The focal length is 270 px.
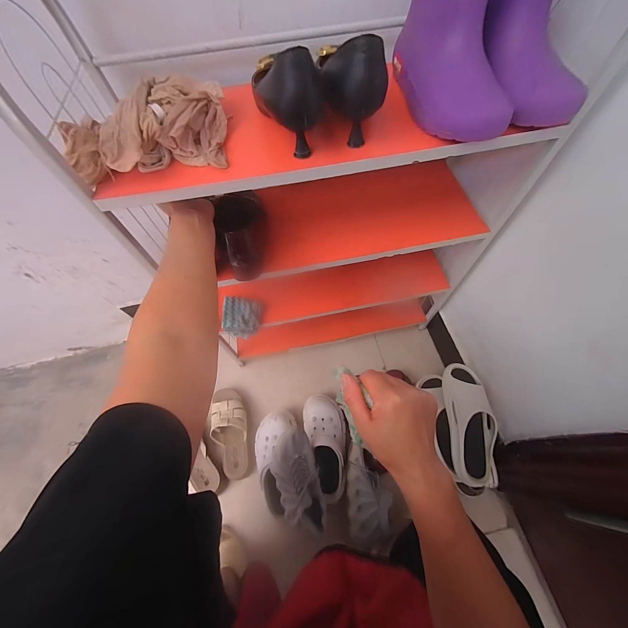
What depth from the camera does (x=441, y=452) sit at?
2.130ft

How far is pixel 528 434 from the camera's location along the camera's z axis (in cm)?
59.8

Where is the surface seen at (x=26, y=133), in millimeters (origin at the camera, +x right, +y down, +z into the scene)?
(-273, -172, 260)

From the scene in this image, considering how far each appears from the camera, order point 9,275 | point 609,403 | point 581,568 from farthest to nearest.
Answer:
point 9,275 > point 581,568 > point 609,403

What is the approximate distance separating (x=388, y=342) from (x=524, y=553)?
0.630 metres

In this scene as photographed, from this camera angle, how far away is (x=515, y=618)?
23.4 cm

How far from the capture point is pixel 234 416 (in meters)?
0.772

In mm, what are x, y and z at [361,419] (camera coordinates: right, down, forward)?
(49, 108, 282)

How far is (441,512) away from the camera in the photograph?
0.819 feet

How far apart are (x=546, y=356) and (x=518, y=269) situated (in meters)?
0.177

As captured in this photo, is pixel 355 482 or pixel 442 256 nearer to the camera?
pixel 355 482

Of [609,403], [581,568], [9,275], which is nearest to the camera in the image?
[609,403]

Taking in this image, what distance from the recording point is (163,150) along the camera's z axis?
341 mm

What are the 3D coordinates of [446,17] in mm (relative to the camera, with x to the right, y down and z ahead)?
(153, -342, 315)

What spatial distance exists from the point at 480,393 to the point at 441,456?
0.576ft

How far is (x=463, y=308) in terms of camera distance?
0.728m

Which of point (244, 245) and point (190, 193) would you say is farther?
point (244, 245)

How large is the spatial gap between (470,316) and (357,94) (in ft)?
1.990

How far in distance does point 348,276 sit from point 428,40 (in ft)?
1.507

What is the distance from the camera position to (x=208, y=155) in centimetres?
33.9

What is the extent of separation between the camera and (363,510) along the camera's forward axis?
24.89 inches

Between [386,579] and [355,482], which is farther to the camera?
[355,482]

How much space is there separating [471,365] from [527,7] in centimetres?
67.6
